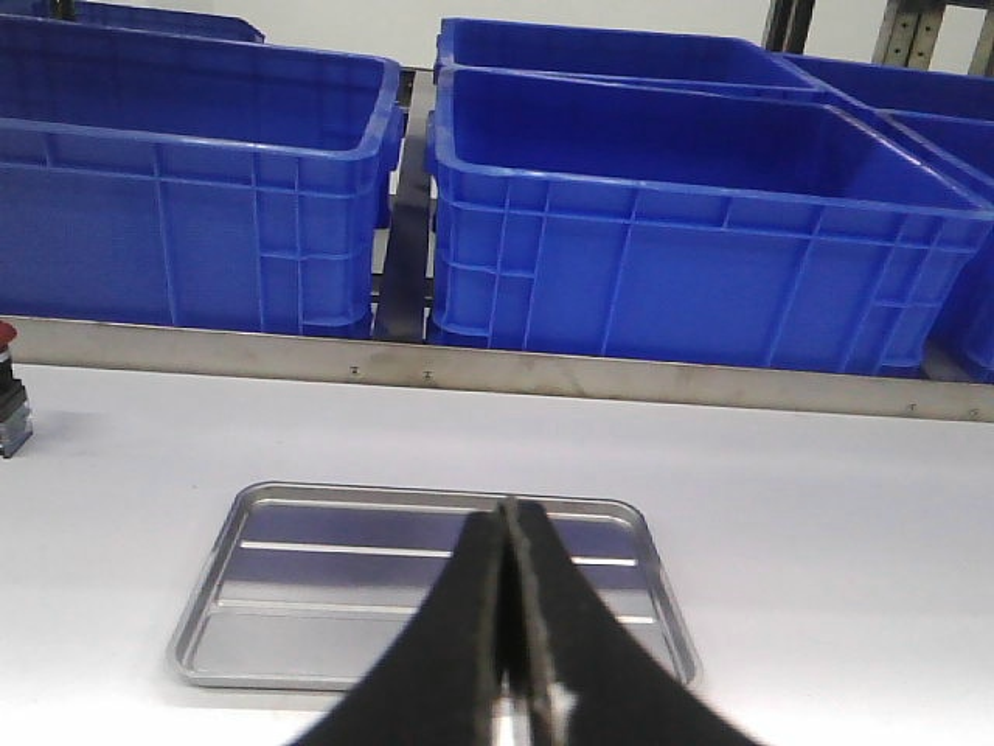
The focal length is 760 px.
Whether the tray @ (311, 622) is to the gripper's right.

No.

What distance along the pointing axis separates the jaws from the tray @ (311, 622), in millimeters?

188 mm.

